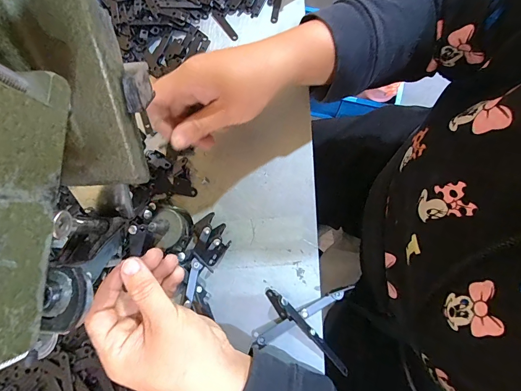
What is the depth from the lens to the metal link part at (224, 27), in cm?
39.6
